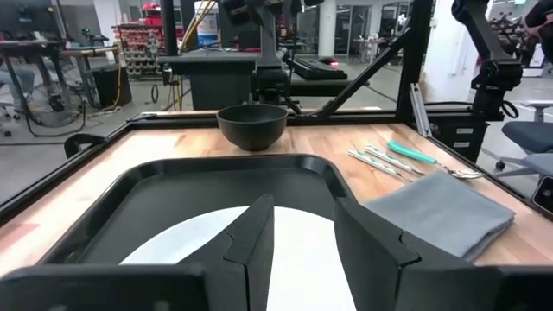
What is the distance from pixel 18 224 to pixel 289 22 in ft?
1.73

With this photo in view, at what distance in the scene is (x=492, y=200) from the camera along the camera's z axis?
1.233 ft

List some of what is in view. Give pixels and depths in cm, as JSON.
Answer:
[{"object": "plate", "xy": [199, 238], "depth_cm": 31.4}]

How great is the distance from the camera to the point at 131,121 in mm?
747

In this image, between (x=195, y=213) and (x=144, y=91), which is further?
(x=144, y=91)

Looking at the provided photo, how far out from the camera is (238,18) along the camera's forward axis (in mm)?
541

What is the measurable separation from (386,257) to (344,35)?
16.311 feet

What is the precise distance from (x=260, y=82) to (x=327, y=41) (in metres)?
4.01

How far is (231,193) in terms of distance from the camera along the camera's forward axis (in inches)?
17.43

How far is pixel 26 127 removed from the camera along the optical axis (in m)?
3.30

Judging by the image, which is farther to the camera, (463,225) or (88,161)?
(88,161)

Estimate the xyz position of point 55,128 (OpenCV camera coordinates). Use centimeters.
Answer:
(-260.5, -34.6, 323.0)

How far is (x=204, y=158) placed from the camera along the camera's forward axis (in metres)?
0.52

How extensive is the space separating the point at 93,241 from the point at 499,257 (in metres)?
0.48

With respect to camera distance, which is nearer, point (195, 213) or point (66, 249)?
point (66, 249)

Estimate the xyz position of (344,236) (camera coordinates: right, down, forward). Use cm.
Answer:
(2.1, 2.6, 9.1)

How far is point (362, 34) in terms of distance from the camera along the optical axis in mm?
4511

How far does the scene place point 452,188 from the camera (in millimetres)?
401
